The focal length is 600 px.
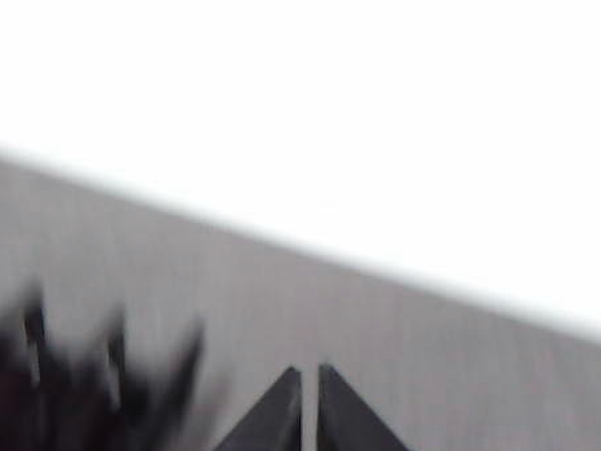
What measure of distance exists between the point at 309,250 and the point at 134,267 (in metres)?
0.22

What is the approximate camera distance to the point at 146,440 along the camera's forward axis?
388mm

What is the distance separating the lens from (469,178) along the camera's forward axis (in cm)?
66.9

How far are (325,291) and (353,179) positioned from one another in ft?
0.45

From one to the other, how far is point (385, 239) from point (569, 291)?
0.23m

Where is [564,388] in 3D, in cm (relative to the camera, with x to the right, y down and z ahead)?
(26.9, 16.7, 61.0)

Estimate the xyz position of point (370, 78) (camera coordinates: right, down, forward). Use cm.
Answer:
(7.4, -15.6, 63.9)

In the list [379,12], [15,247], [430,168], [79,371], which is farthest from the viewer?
[430,168]

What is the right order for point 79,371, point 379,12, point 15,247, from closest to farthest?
point 79,371 → point 15,247 → point 379,12

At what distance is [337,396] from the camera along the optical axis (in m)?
0.10

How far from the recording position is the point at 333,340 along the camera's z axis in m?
0.57

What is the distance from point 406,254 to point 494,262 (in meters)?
0.10

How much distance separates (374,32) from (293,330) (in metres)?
0.31

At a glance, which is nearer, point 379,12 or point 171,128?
point 379,12

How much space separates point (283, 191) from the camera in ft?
2.33

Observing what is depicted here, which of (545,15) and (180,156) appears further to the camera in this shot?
(180,156)

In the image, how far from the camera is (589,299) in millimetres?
708

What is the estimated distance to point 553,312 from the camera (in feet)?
2.37

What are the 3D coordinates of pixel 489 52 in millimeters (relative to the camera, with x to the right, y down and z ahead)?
(189, -173, 608)

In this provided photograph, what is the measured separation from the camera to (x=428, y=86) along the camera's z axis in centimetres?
63.3

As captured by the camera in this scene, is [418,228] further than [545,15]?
Yes

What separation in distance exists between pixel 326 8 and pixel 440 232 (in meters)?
0.28

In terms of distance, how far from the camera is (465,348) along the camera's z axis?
62.3 centimetres
